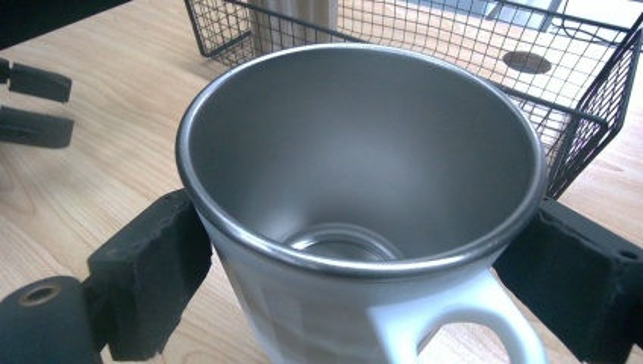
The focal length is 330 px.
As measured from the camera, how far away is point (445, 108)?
100mm

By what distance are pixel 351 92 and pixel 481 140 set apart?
45 millimetres

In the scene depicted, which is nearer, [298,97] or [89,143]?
[298,97]

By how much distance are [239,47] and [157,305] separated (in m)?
0.387

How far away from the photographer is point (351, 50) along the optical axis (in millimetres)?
102

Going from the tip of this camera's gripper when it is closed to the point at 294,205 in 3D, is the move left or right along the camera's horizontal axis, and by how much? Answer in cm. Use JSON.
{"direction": "left", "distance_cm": 1.9}

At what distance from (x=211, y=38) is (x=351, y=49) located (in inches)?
14.88

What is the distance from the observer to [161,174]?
26.7 centimetres

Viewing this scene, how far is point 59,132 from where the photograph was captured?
23.4 centimetres

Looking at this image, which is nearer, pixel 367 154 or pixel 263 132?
pixel 263 132

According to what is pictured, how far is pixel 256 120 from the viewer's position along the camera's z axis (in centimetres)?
10.1

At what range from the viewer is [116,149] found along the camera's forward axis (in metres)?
0.289

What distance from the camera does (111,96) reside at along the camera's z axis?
342 mm

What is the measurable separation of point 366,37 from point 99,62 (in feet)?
1.061

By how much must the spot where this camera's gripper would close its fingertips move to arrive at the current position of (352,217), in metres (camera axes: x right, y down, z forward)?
(0.005, 0.007, 0.030)

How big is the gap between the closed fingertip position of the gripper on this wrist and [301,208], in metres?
0.029

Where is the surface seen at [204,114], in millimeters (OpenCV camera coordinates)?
(-29, -17, 82)

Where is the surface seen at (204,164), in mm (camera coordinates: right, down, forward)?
(-29, -5, 81)

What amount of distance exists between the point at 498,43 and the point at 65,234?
473 millimetres

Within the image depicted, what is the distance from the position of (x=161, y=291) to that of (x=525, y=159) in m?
0.087

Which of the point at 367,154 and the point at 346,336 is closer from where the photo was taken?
the point at 346,336

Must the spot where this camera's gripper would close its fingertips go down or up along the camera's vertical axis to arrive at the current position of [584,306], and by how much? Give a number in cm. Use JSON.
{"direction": "down", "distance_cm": 1.7}

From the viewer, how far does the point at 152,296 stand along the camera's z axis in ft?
0.218

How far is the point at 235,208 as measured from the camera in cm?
10.2

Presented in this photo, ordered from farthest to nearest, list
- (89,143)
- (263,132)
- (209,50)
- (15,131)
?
(209,50), (89,143), (15,131), (263,132)

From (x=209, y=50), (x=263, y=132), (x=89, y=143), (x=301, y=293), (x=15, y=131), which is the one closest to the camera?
(x=301, y=293)

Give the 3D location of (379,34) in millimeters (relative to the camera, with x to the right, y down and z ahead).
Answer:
(76, -189, 416)
